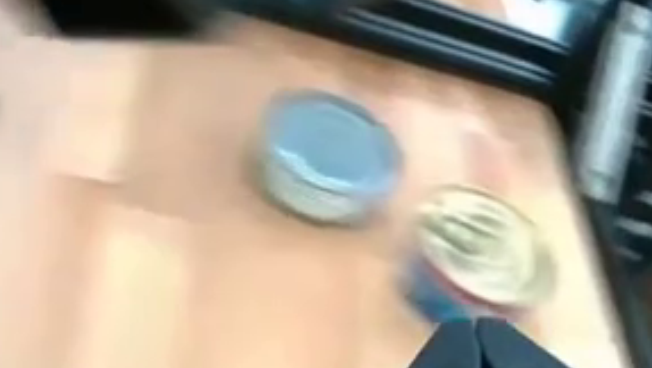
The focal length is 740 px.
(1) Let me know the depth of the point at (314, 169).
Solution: The point at (314, 169) appears at a camera distance of 432 millimetres.
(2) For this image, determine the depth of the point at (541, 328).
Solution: Along the camera's viewing axis, the point at (541, 328) is 446 millimetres out.
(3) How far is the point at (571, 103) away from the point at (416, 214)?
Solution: Measured point to point, the point at (571, 103) and the point at (416, 214) are 217 millimetres apart.
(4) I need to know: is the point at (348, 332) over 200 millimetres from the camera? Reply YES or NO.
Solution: YES
